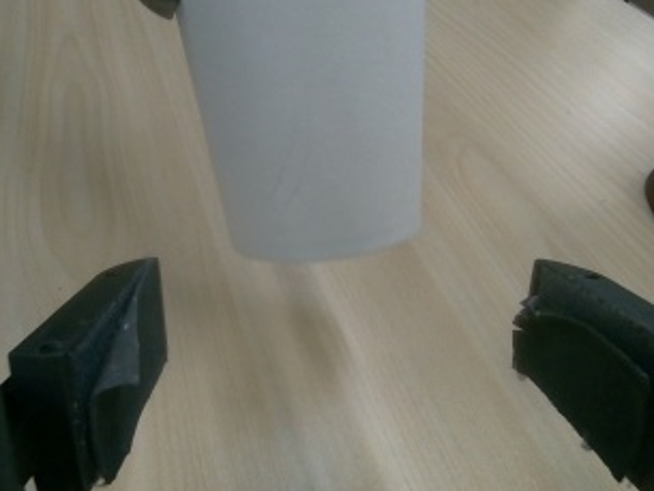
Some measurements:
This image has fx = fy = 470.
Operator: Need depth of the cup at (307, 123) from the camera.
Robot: The cup at (307, 123) lies at roughly 10.3 cm from the camera.
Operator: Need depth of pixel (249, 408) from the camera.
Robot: Pixel (249, 408) lies at roughly 14.2 cm from the camera.
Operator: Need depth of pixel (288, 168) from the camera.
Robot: Pixel (288, 168) lies at roughly 10.7 cm from the camera.
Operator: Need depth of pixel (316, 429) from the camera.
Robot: Pixel (316, 429) lies at roughly 14.2 cm from the camera.
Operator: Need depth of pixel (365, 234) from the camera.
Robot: Pixel (365, 234) lies at roughly 11.5 cm from the camera.
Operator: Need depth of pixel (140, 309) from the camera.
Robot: Pixel (140, 309) lies at roughly 8.2 cm from the camera.
